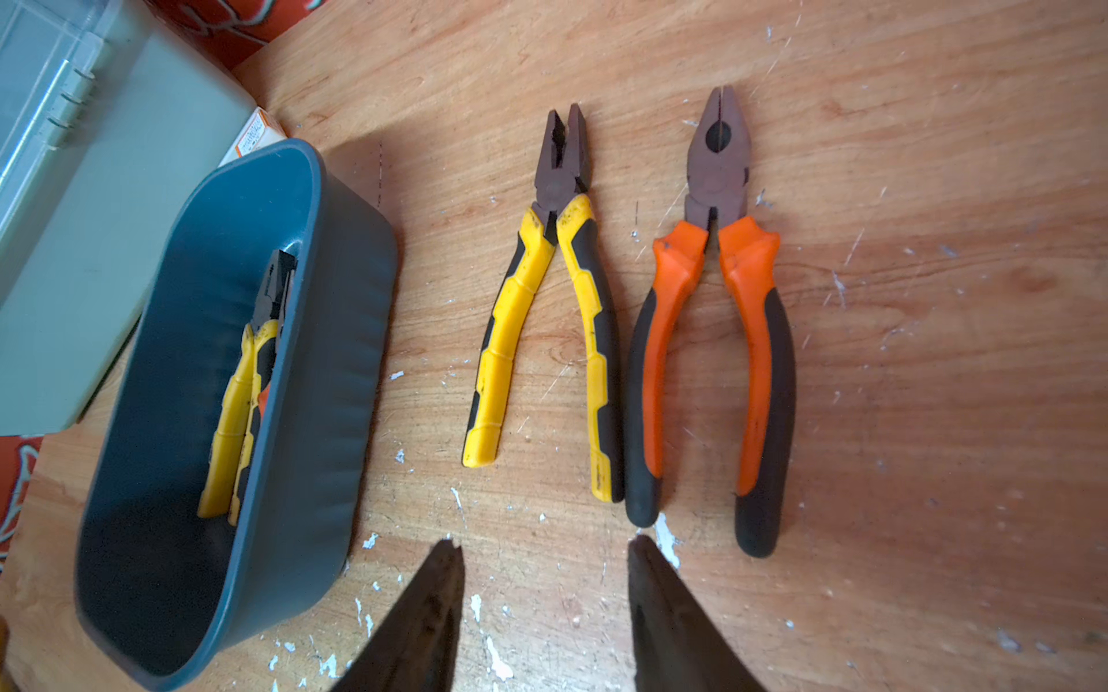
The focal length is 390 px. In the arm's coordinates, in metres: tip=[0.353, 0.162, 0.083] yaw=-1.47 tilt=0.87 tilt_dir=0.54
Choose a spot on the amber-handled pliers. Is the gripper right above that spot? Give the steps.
Amber-handled pliers: at (713, 200)
Where the gripper would land: (623, 525)
Error right in the picture ≈ 0.047 m
Error up in the picture ≈ 0.113 m
Picture right, in the arm's axes = (cos(yaw), sin(yaw)) = (cos(-1.47), sin(-1.47)) = (0.101, -0.995)
Picture up, in the arm's axes = (-sin(yaw), cos(yaw)) = (0.995, 0.101)
Move = error right * picture right + error up * picture up = 0.047 * (0.101, -0.995) + 0.113 * (0.995, 0.101) = (0.117, -0.035) m
New position = tip + move = (0.353, 0.162) + (0.117, -0.035) = (0.470, 0.127) m
Length of the move = sqrt(0.117^2 + (-0.035)^2) = 0.122 m
Lined up (within 0.02 m)? 0.122 >= 0.02, so no
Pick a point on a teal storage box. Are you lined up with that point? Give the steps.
Teal storage box: at (186, 585)
Where the gripper would land: (623, 525)
Error right in the picture ≈ -0.263 m
Error up in the picture ≈ -0.046 m
Picture right, in the arm's axes = (cos(yaw), sin(yaw)) = (cos(-1.47), sin(-1.47)) = (0.101, -0.995)
Picture up, in the arm's axes = (-sin(yaw), cos(yaw)) = (0.995, 0.101)
Move = error right * picture right + error up * picture up = -0.263 * (0.101, -0.995) + (-0.046) * (0.995, 0.101) = (-0.072, 0.257) m
New position = tip + move = (0.353, 0.162) + (-0.072, 0.257) = (0.281, 0.419) m
Length of the move = sqrt((-0.072)^2 + 0.257^2) = 0.267 m
Lined up (within 0.02 m)? 0.267 >= 0.02, so no
